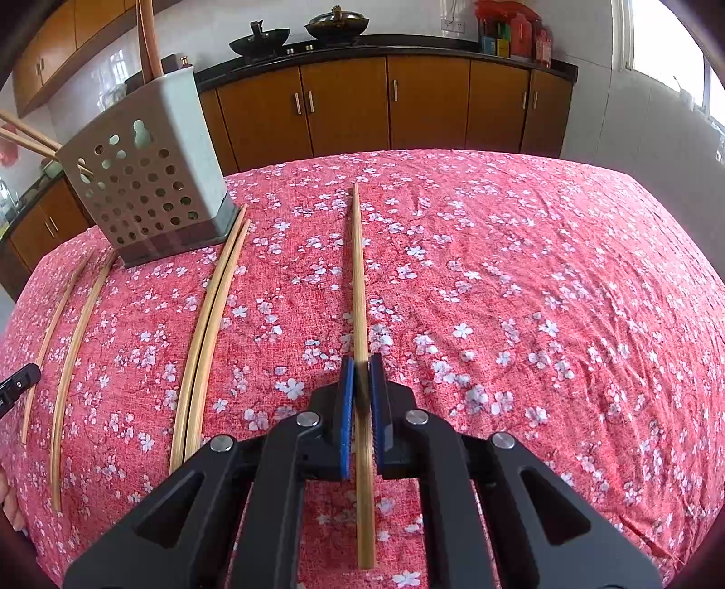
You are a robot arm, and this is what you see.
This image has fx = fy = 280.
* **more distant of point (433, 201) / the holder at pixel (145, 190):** Point (433, 201).
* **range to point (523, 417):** 10.2 cm.
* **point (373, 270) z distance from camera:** 16.7 cm.
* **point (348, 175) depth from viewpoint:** 25.1 cm.
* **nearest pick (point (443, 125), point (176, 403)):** Point (176, 403).
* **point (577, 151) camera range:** 111.2 cm.
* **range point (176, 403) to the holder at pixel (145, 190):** 14.9 cm.
